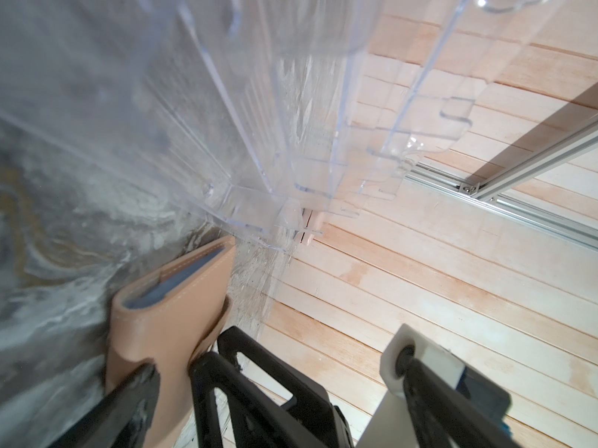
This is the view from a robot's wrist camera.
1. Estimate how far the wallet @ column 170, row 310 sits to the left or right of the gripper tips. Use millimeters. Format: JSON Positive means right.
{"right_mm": -43}
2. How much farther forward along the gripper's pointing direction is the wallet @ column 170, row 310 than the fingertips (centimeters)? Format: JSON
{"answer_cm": 1.3}
